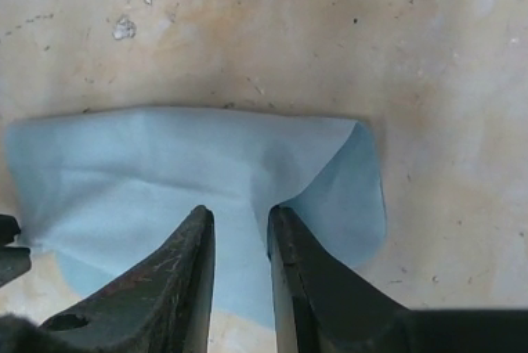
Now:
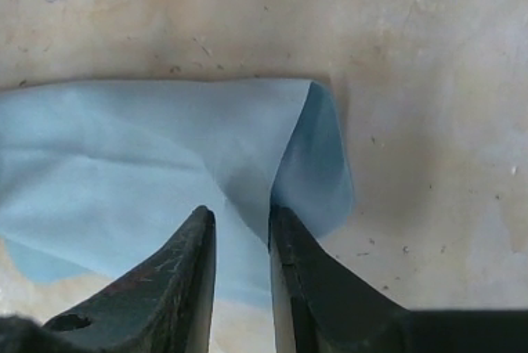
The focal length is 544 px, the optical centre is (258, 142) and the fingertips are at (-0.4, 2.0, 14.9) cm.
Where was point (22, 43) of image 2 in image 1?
[89, 75]
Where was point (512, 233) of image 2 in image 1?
out of view
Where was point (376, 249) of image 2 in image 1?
[408, 278]
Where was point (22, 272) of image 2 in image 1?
[70, 285]
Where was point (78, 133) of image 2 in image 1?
[135, 158]
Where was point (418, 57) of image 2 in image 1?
[452, 105]
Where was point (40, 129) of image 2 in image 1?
[100, 152]
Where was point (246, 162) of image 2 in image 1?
[286, 191]
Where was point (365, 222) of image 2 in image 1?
[398, 252]
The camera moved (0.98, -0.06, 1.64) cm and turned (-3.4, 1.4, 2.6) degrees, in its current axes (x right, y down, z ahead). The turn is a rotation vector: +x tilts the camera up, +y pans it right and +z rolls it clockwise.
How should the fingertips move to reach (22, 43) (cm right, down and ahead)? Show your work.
Same point in image 1: (89, 75)
Lens distortion: small
Without the rotation = (89, 75) rotated by (3.4, -1.4, -2.6) degrees = (69, 49)
Disparity in x = 69 - 22 = 47 px
Pixels from centre = 69 - 258 = -189 px
Depth = (focal length * move right - pixels from centre * move ahead) / disparity = (544 * 0.98 - (-189) * 1.64) / 47 = (533.12 - (-309.96)) / 47 = 843.08 / 47 = 17.9 cm
Right of the camera = (x - centre x) * depth / focal length = (22 - 258) * 17.9 / 544 = -7.8 cm
Down from the camera = (y - centre y) * depth / focal length = (43 - 142) * 17.9 / 544 = -3.3 cm
Offset = (right, down, depth) - fingertips = (-7.8, -3.3, 17.9) - (-0.4, 2.0, 14.9) = (-7.4, -5.3, 3.0) cm
Between the fingers? no
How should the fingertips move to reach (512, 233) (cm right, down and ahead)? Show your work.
Same point in image 1: out of view, so can't triangulate
Depth by eye ~ 13.5 cm
Right of the camera = (x - centre x) * depth / focal length = (512 - 258) * 13.5 / 544 = 6.3 cm
Down from the camera = (y - centre y) * depth / focal length = (233 - 142) * 13.5 / 544 = 2.3 cm
Offset = (right, down, depth) - fingertips = (6.3, 2.3, 13.5) - (-0.4, 2.0, 14.9) = (6.7, 0.3, -1.4) cm
Between the fingers? no
